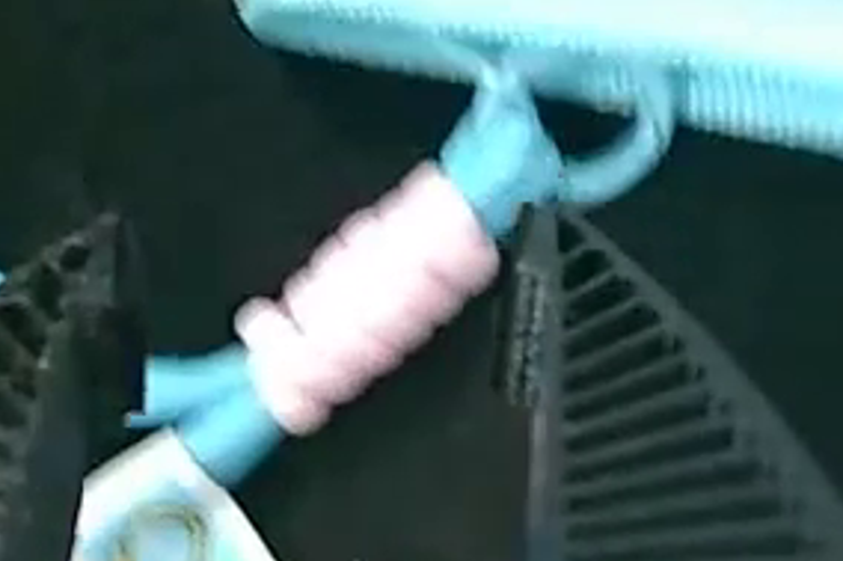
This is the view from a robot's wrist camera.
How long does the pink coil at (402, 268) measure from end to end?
0.033 m.
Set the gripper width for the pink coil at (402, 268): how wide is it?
0.017 m.
